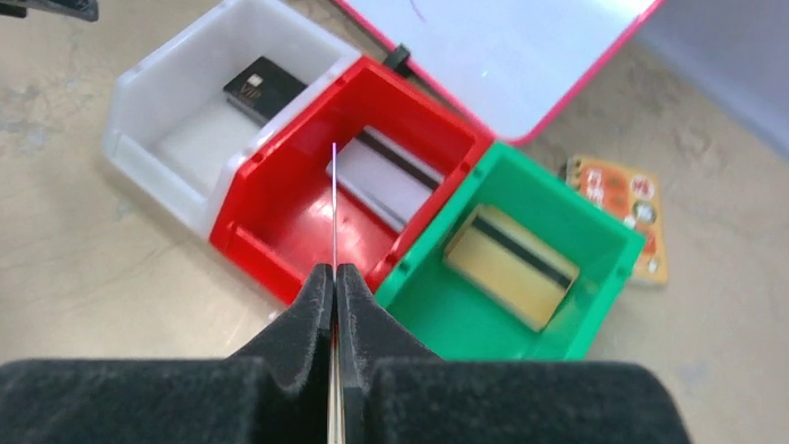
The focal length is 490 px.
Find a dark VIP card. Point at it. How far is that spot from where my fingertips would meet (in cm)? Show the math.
Where the fingertips would meet: pixel (334, 272), depth ≈ 15.0 cm
Dark VIP card: pixel (265, 86), depth ≈ 43.8 cm
Ahead = object depth - fingertip depth = 43.8 - 15.0 = 28.8 cm
Right of the fingertips ≈ -6.5 cm
Down from the fingertips ≈ -13.6 cm
Distance = √(ahead² + right² + down²) = √(28.8² + (-6.5)² + (-13.6)²) = 32.5 cm
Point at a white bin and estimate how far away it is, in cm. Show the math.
Location: (181, 139)
Edge pixels: (139, 186), (288, 7)
Apparent size = √((288 - 139)² + (186 - 7)²) = 233 px
True size ≈ 18.4 cm
Depth = focal length · true size / apparent size = 490 · 18.4 / 233 = 38.7 cm
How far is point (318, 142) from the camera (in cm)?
38.0
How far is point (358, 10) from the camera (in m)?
0.462
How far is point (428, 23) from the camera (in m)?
0.426
